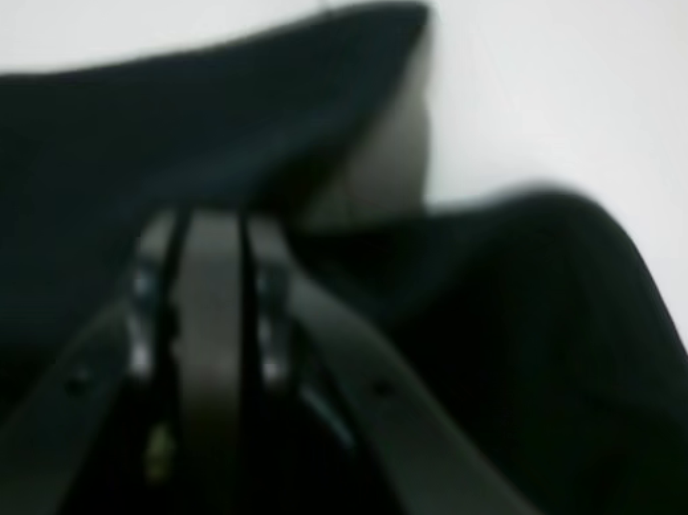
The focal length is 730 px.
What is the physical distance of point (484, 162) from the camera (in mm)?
238

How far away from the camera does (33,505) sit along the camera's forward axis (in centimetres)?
6.2

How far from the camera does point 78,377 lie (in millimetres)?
82

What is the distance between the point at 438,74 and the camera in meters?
0.24

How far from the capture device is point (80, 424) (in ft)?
0.24

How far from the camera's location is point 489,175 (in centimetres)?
23.7
